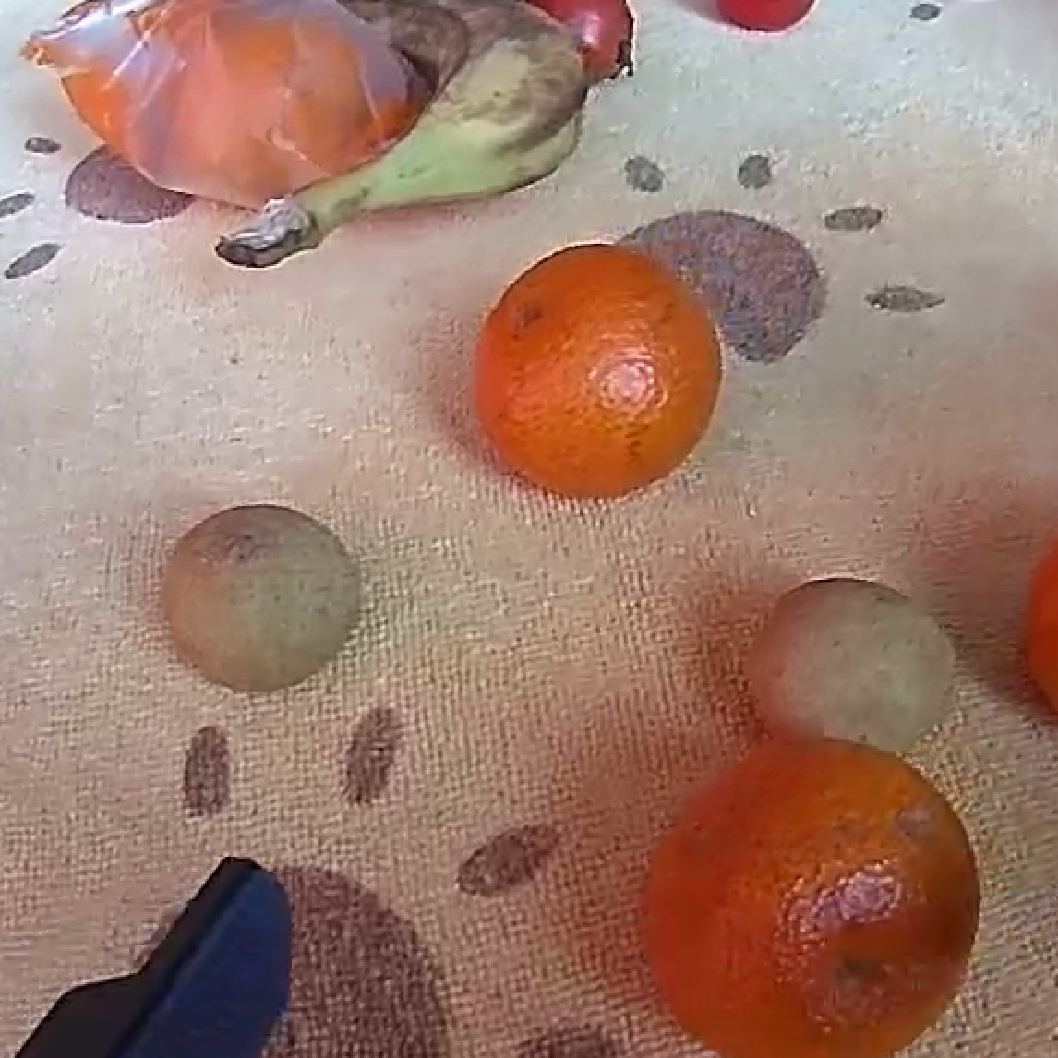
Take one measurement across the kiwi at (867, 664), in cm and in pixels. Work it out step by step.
True size ≈ 2.8 cm
Edges: (753, 648), (956, 677)
Size in the image = sqrt((956 - 753)^2 + (677 - 648)^2) = 205 px
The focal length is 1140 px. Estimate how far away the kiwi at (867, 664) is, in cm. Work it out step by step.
Distance from the camera = focal length * true size / size in the image = 1140 * 2.8 / 205 = 15.6 cm
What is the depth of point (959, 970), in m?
0.12
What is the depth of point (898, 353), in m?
0.21
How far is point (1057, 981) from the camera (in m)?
0.14
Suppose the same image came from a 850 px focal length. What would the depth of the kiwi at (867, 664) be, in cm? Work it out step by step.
Distance from the camera = focal length * true size / size in the image = 850 * 2.8 / 205 = 11.6 cm
